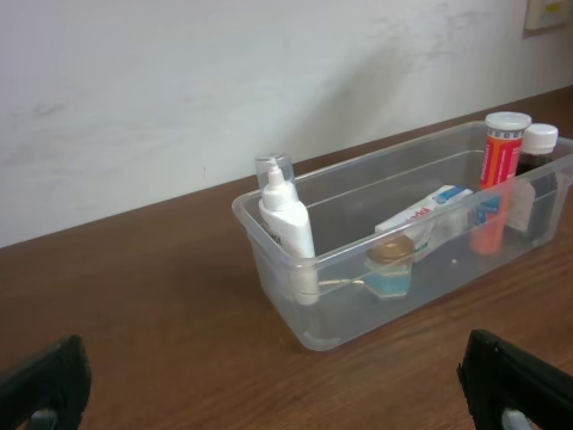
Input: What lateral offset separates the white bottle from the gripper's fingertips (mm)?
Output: Right by 3 mm.
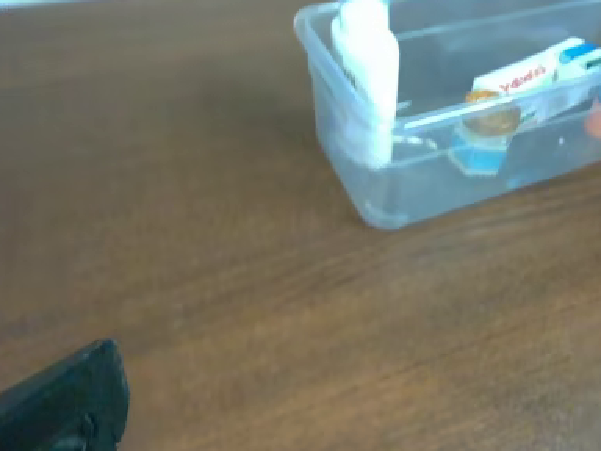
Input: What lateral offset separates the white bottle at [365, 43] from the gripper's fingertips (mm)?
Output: Left by 6 mm.
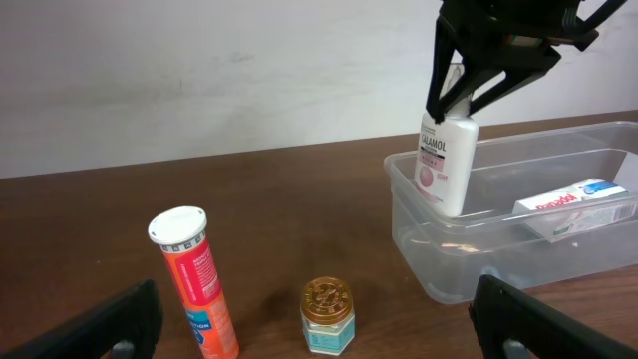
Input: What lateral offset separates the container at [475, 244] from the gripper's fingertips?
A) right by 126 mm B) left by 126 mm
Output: A) right by 126 mm
